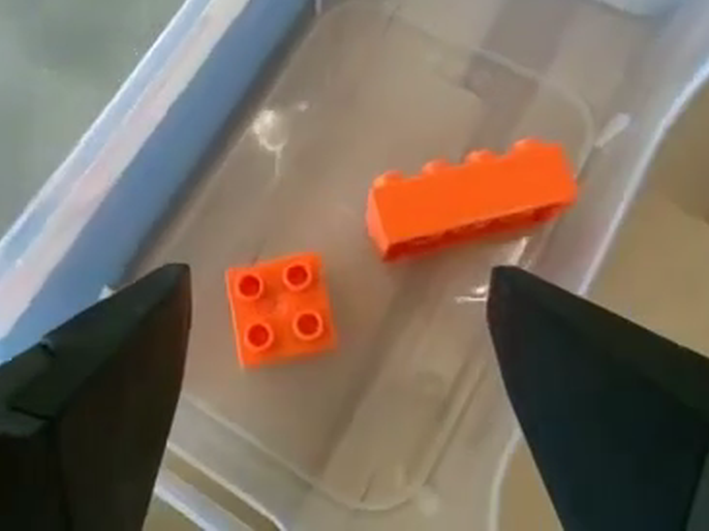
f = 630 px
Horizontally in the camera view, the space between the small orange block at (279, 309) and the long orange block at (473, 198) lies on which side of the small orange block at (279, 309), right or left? Right.
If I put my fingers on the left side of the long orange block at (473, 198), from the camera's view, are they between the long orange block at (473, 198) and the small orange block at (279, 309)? Yes.
